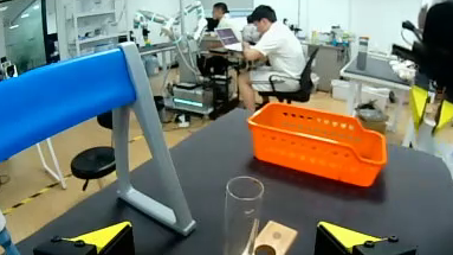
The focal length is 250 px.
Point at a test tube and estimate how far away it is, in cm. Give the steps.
Position in the image: (243, 190)
Edges: (223, 240), (253, 242)
Apparent size = sqrt((253 - 223)^2 + (242 - 240)^2) = 30 px
True size: about 1.8 cm
Depth = focal length * true size / apparent size = 250 * 1.8 / 30 = 15.0 cm
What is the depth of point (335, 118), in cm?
55.0
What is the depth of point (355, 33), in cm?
423.0
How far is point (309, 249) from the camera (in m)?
0.321
